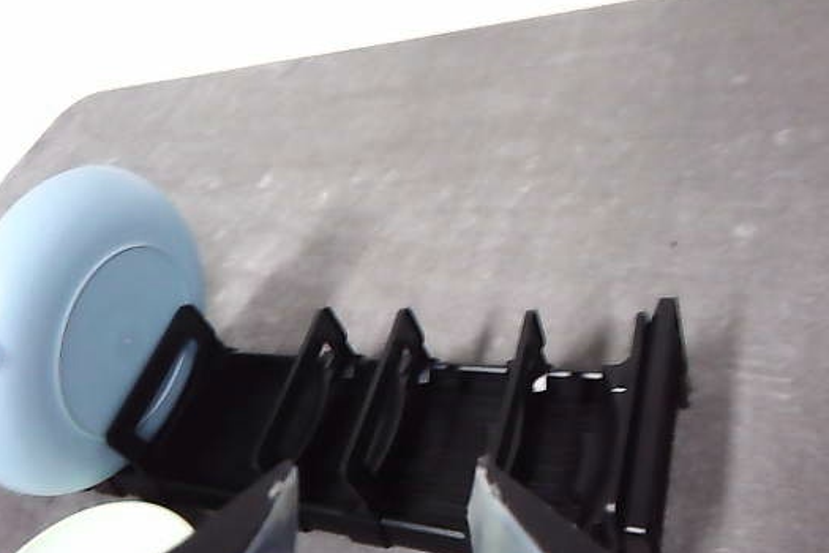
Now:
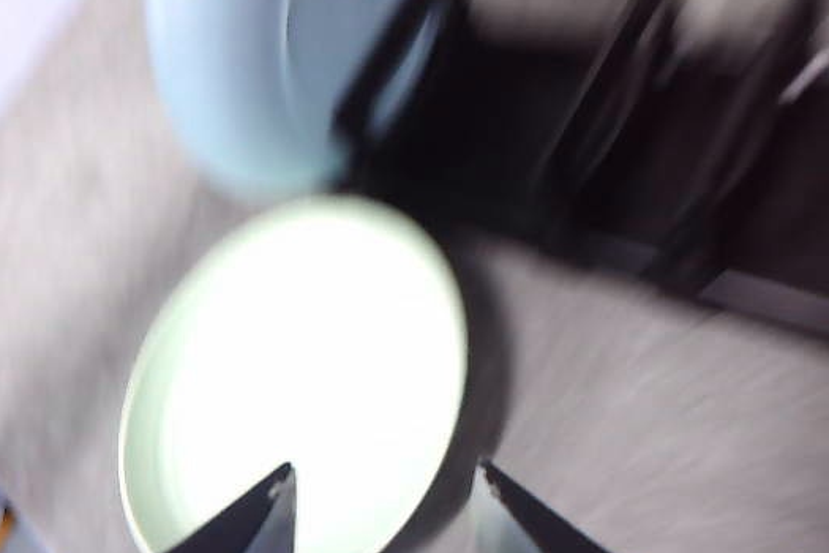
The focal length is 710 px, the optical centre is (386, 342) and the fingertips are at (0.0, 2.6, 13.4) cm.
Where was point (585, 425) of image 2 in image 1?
out of view
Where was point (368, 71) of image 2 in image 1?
[134, 401]
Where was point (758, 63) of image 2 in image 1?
[382, 360]
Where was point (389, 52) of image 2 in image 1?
[150, 385]
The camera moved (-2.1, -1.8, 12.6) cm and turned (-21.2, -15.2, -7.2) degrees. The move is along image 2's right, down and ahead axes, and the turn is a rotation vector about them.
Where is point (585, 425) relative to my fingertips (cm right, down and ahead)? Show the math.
In image 1: out of view, so can't triangulate
Depth ~ 27.9 cm
Right of the camera = (x - centre x) * depth / focal length = (585 - 386) * 27.9 / 710 = 7.8 cm
Down from the camera = (y - centre y) * depth / focal length = (425 - 342) * 27.9 / 710 = 3.3 cm
Offset = (right, down, depth) - fingertips = (7.8, 3.3, 27.9) - (0.0, 2.6, 13.4) = (7.8, 0.7, 14.5) cm
Would the fingertips close on that exact spot? no
